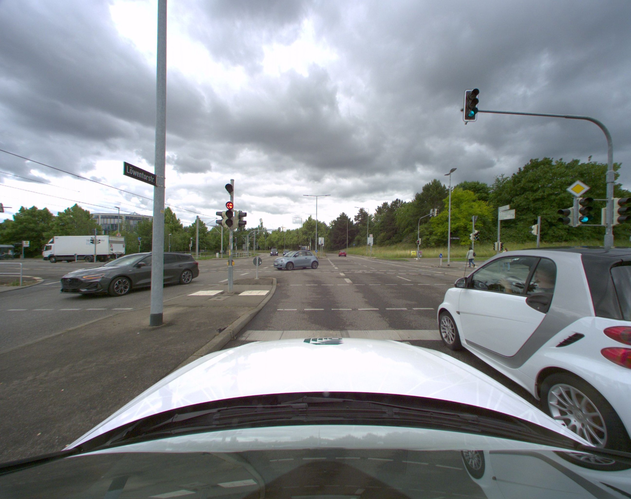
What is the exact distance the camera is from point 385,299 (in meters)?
7.19

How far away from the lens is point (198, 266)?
1115cm

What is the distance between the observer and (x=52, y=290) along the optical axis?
30.5 ft

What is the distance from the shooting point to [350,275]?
45.1 feet

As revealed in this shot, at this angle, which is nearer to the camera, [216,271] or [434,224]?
[216,271]

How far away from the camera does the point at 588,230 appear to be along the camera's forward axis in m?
39.7

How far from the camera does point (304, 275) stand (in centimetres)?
1369

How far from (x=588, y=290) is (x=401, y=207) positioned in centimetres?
6101

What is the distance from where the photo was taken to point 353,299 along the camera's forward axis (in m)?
7.14

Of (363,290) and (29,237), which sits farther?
(29,237)

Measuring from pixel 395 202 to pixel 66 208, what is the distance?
81.6 metres

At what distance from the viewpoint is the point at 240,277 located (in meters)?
12.7

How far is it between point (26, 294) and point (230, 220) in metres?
7.91

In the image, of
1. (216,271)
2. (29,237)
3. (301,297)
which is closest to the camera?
(301,297)

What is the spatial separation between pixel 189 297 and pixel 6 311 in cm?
419

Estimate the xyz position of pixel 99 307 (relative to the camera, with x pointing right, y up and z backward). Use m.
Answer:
(-6.00, -1.59, -6.43)

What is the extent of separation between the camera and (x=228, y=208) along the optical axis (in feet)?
25.9

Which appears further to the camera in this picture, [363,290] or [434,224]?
[434,224]

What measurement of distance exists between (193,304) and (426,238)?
49.0 m

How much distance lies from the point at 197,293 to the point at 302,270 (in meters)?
9.75

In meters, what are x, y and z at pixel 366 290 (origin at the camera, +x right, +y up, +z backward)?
(1.73, -1.54, -8.73)

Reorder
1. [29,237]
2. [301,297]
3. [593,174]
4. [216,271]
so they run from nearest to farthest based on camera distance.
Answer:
[301,297] → [216,271] → [593,174] → [29,237]

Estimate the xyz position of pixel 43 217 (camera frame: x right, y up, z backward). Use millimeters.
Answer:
(-64012, 6868, -54693)
